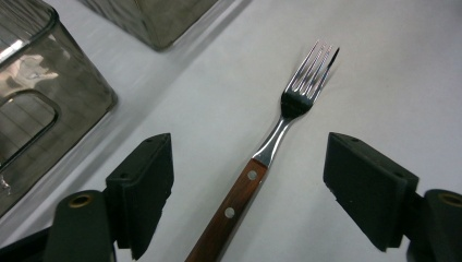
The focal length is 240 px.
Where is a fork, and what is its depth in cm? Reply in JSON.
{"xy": [301, 94], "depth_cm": 18.2}
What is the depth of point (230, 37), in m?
0.204
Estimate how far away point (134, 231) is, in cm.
6.6
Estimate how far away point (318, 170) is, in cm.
16.1
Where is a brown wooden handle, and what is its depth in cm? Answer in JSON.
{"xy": [206, 252], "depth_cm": 13.5}
